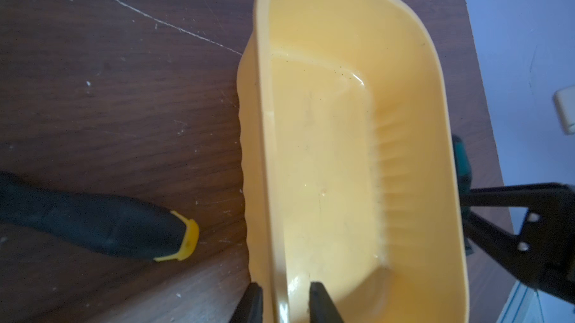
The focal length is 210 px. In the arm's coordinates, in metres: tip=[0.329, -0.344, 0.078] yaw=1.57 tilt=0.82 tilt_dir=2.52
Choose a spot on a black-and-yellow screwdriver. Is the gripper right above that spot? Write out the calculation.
Black-and-yellow screwdriver: pixel (118, 225)
Going straight down, the gripper lands at: (247, 262)
Error right in the image: about -0.064 m
Error up in the image: about 0.025 m
Image right, in the arm's axes = (cos(yaw), sin(yaw)) = (cos(1.57), sin(1.57)) = (0.001, 1.000)
Image up, in the arm's axes = (-sin(yaw), cos(yaw)) = (-1.000, 0.001)
Move = error right * image right + error up * image up = -0.064 * (0.001, 1.000) + 0.025 * (-1.000, 0.001) = (-0.025, -0.064) m
New position = tip + move = (0.329, -0.344) + (-0.025, -0.064) = (0.304, -0.408) m
Length of the move = sqrt((-0.025)^2 + (-0.064)^2) = 0.069 m
Lined up (within 0.02 m)? 0.069 >= 0.02, so no
